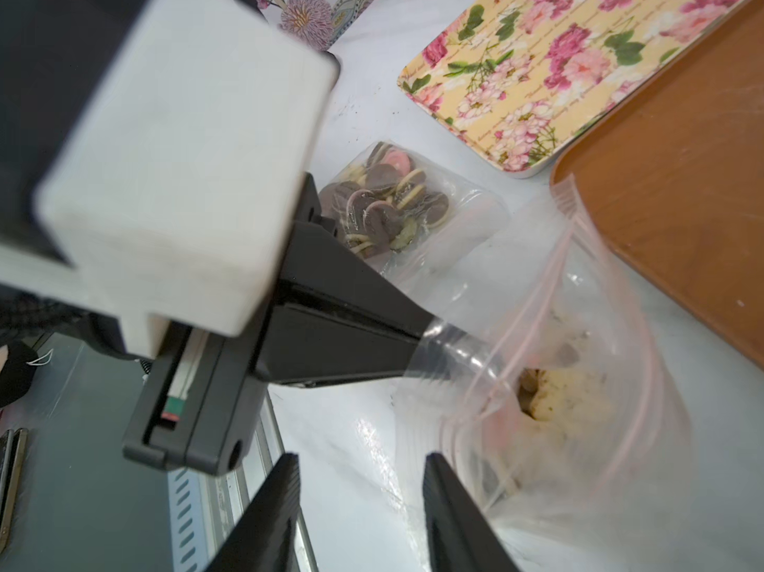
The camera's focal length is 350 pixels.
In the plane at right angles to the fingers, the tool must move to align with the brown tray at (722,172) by 8.1 inches right and 1.9 inches up.
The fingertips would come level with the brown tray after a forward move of 5.7 inches.
